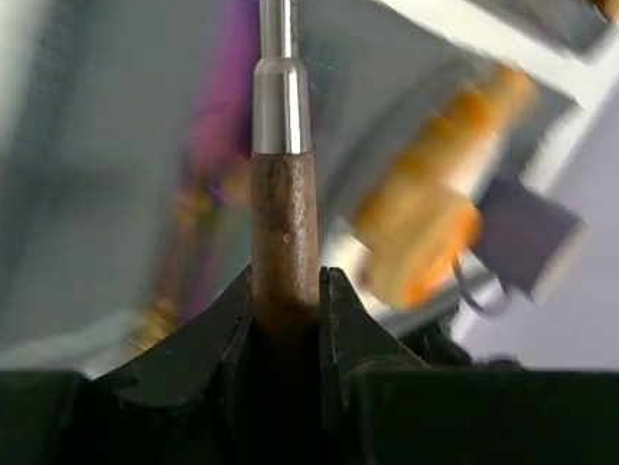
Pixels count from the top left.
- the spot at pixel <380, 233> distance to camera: 312 mm.
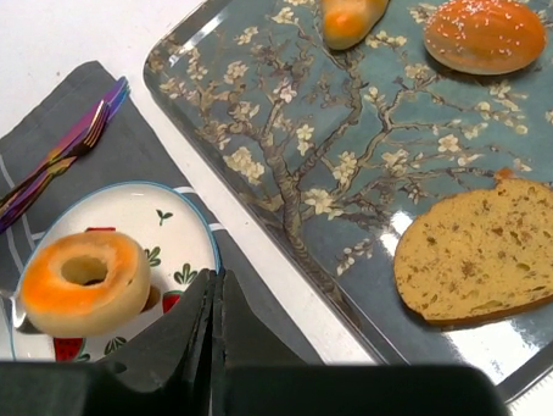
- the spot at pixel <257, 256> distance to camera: 378 mm.
